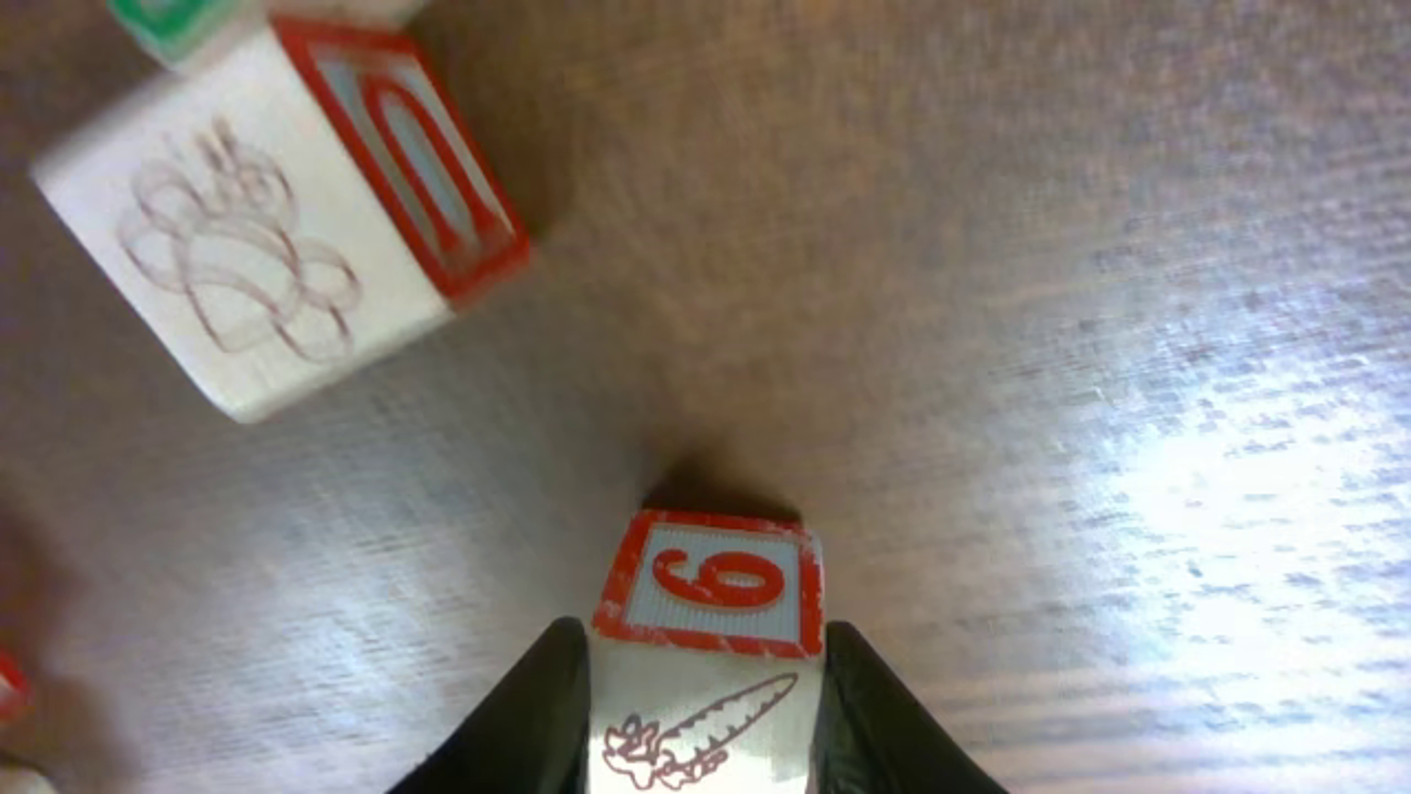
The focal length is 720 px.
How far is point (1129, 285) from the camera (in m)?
0.09
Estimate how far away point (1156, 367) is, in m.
0.10
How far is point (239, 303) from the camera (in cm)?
7.2
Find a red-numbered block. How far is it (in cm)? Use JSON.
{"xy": [708, 618], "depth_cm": 9.0}
